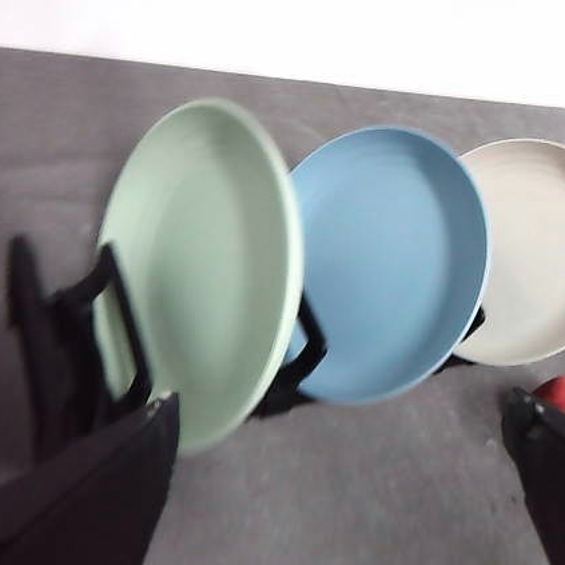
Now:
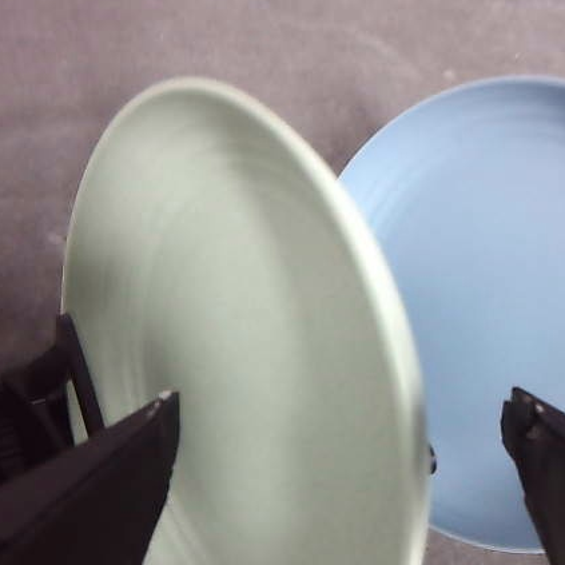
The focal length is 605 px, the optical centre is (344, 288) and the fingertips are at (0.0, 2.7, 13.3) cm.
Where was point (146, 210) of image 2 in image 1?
[157, 190]
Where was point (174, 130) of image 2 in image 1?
[186, 138]
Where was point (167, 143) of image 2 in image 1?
[175, 145]
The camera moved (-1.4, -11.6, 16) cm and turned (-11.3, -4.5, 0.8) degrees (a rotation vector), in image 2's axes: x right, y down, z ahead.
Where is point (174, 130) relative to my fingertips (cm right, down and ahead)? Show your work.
Same point in image 1: (186, 138)
Lens distortion: small
With the camera's turn undone = (186, 138) rotated by (11.3, 4.5, -0.8) degrees = (224, 9)
Shift in y = 9 - 130 = -121 px
Pixels from centre = 9 - 288 = -279 px
Depth = (focal length * move down - pixels from centre * move ahead) / shift = (605 * (-11.6) - (-279) * 16) / (-121) = (-7018 - (-4464)) / (-121) = -2554 / (-121) = 21.1 cm
Right of the camera = (x - centre x) * depth / focal length = (174 - 344) * 21.1 / 605 = -5.9 cm
Down from the camera = (y - centre y) * depth / focal length = (130 - 288) * 21.1 / 605 = -5.5 cm
Offset = (right, down, depth) - fingertips = (-5.9, -5.5, 21.1) - (0.0, 2.7, 13.3) = (-5.9, -8.2, 7.8) cm
Between the fingers? no
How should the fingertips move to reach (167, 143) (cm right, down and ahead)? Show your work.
Same point in image 1: (175, 145)
Lens distortion: small
With the camera's turn undone = (175, 145) rotated by (11.3, 4.5, -0.8) degrees = (213, 18)
Shift in y = 18 - 143 = -125 px
Pixels from centre = 18 - 288 = -270 px
Depth = (focal length * move down - pixels from centre * move ahead) / shift = (605 * (-11.6) - (-270) * 16) / (-125) = (-7018 - (-4320)) / (-125) = -2698 / (-125) = 21.6 cm
Right of the camera = (x - centre x) * depth / focal length = (167 - 344) * 21.6 / 605 = -6.3 cm
Down from the camera = (y - centre y) * depth / focal length = (143 - 288) * 21.6 / 605 = -5.2 cm
Offset = (right, down, depth) - fingertips = (-6.3, -5.2, 21.6) - (0.0, 2.7, 13.3) = (-6.3, -7.9, 8.3) cm
Between the fingers? no
